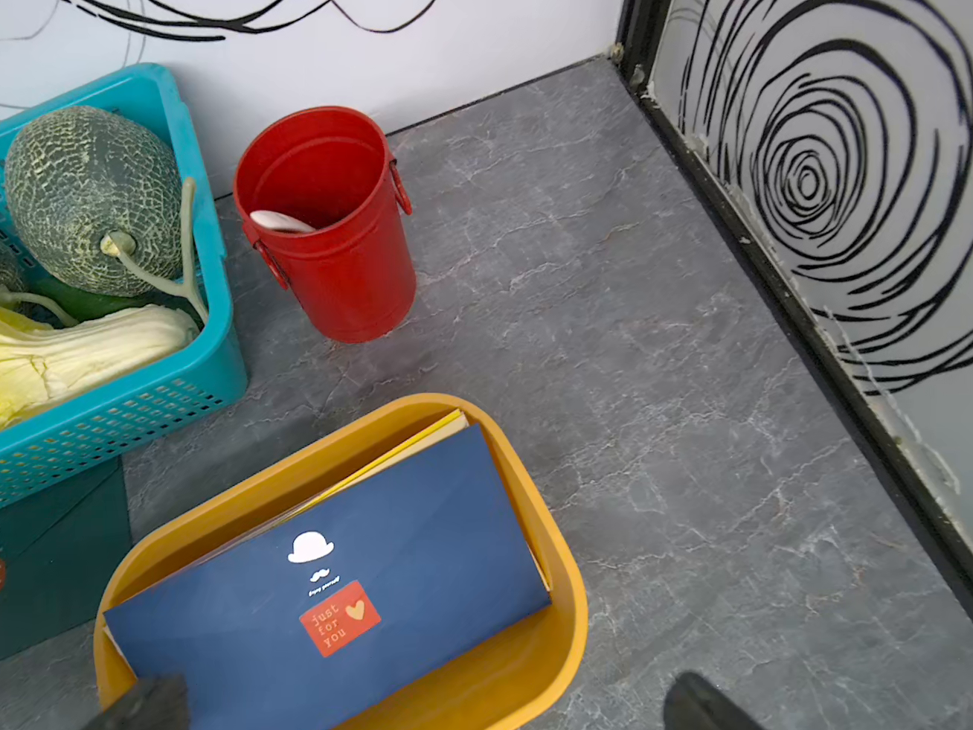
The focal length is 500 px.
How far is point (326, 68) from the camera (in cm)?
42.7
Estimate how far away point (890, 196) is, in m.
0.308
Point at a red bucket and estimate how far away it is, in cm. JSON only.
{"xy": [320, 167], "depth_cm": 34.5}
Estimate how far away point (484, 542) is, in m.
0.280
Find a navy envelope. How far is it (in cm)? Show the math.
Position in the image: (424, 536)
Endpoints: (290, 521), (380, 701)
Size in pixels = √((380 - 290)² + (701 - 521)²) = 201 px
Real size ≈ 10.9 cm
Distance from the camera = focal length × real size / size in pixels = 500 × 10.9 / 201 = 27.1 cm
